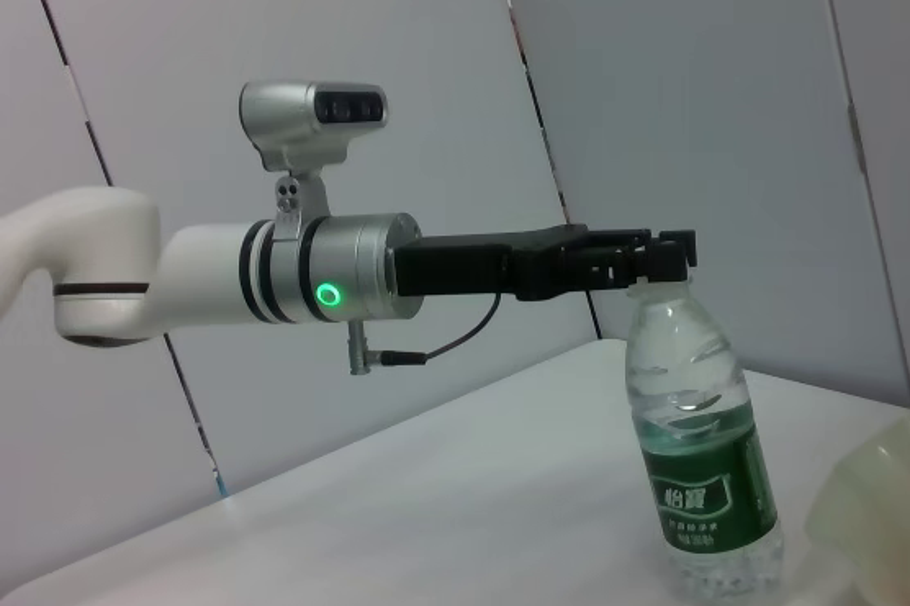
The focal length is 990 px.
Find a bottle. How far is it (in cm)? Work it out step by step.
Location: (684, 382)
Opposite edges: (643, 456), (755, 429)
Size in pixels = sqrt((755 - 643)**2 + (456 - 429)**2) = 115 px
Physical size ~ 5.6 cm
Depth = focal length * physical size / size in pixels = 990 * 5.6 / 115 = 48.2 cm
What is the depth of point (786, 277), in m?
0.772
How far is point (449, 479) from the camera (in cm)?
75.0
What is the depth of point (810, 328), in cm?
77.1
